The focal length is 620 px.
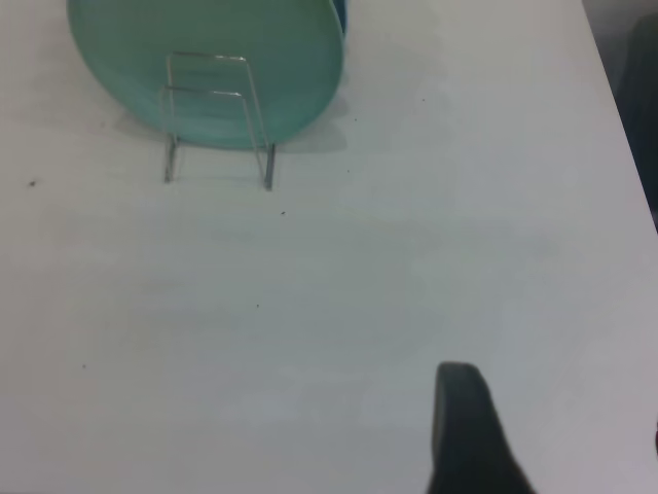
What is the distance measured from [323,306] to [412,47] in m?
0.299

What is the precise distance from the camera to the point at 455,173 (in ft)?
1.777

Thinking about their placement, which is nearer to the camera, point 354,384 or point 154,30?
point 354,384

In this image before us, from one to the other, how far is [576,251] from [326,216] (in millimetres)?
202

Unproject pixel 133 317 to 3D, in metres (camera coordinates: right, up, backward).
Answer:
(-0.140, -0.048, -0.463)

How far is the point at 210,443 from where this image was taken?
41.8 cm

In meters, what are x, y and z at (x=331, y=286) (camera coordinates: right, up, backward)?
(0.006, -0.027, -0.481)

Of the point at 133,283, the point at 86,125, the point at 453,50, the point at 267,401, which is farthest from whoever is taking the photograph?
the point at 453,50

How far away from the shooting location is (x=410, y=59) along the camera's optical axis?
0.613 m

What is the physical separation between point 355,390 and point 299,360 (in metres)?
0.045

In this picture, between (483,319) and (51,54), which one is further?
(51,54)

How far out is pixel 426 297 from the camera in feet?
1.570

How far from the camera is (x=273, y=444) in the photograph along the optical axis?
41.8 centimetres

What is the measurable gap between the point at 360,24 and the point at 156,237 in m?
0.309

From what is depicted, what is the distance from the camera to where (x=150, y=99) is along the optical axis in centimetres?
53.1

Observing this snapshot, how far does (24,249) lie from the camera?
0.490m

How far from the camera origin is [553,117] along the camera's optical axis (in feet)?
1.896

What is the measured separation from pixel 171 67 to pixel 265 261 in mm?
180

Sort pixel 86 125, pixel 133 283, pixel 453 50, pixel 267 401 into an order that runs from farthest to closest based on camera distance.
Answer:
pixel 453 50
pixel 86 125
pixel 133 283
pixel 267 401

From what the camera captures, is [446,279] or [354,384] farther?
[446,279]

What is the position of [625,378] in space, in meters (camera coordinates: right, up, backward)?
(0.215, -0.090, -0.450)

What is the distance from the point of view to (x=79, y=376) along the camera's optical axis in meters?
0.439

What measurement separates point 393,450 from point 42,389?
0.242 metres
